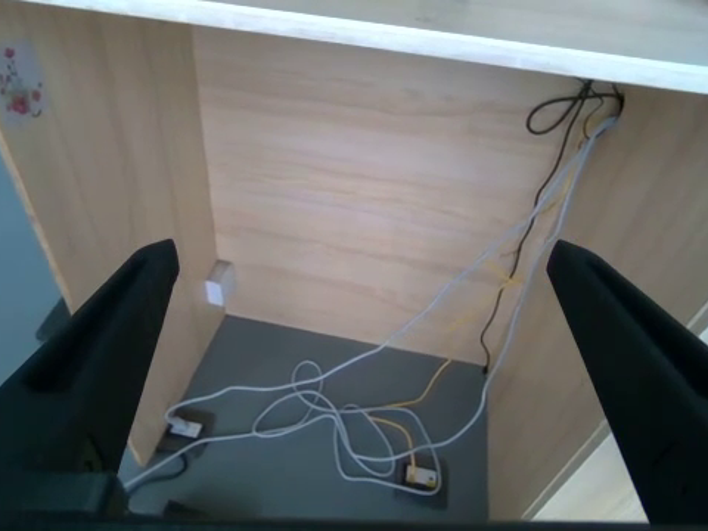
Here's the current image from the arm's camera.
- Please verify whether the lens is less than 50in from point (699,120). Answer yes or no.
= Yes
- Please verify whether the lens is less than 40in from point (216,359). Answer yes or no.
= No
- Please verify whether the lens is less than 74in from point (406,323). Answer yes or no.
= Yes
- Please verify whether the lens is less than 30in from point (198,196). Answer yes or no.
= No
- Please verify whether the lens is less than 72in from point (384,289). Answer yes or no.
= Yes
